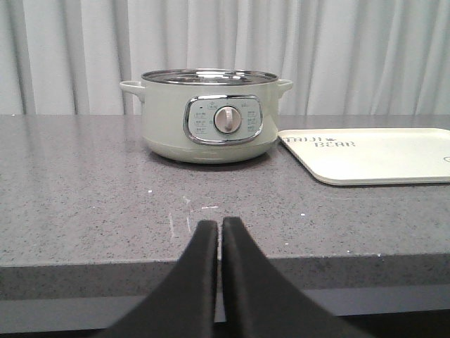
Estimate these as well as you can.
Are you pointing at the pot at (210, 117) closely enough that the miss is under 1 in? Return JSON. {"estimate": false}
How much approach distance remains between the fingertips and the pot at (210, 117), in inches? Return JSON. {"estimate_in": 15.4}
